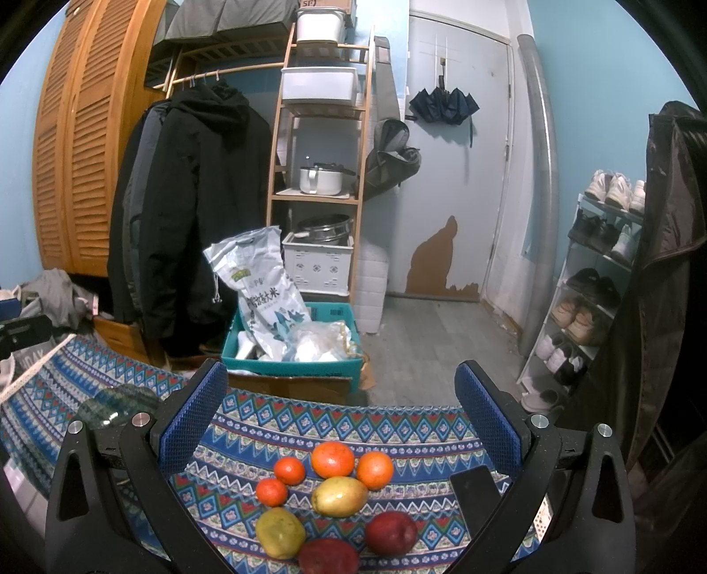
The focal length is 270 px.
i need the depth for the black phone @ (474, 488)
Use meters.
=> 0.307 meters
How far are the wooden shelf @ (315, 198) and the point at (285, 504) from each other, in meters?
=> 0.787 meters
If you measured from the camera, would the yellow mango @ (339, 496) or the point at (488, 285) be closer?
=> the yellow mango @ (339, 496)
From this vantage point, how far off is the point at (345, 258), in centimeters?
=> 84.5 centimeters
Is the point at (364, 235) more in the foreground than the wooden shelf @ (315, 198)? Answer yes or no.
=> no
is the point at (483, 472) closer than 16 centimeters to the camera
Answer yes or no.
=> no
